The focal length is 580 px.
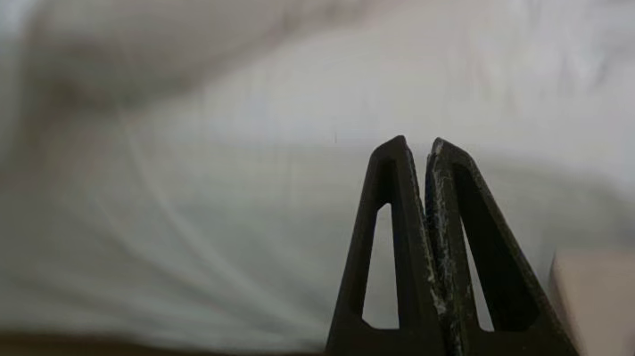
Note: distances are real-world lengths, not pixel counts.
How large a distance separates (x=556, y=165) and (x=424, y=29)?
217mm

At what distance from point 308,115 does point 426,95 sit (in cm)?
10.4

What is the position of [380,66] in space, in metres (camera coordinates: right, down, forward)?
(0.057, -0.103, 0.524)

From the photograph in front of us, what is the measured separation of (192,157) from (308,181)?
0.098 metres

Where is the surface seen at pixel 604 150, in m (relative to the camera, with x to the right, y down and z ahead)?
(0.232, -0.022, 0.445)

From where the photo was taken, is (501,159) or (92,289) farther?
(92,289)

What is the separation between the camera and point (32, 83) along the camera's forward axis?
0.434m

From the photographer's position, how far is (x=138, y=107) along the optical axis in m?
0.502

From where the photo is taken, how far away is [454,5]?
0.635 m

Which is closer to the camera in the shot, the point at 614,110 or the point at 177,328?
the point at 614,110

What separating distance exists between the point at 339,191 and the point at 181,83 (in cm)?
16.3

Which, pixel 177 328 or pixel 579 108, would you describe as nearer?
pixel 579 108

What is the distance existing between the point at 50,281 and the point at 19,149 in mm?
135

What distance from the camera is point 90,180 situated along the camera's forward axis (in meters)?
0.510

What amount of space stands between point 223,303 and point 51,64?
10.21 inches

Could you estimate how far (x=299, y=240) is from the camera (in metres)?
0.506

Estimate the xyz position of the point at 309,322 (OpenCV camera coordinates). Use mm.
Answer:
(-8, 138, 556)

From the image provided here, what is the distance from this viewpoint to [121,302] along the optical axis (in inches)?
22.52

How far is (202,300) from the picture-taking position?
555 mm

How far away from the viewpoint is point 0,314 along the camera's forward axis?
0.596 meters

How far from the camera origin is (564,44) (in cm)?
50.5
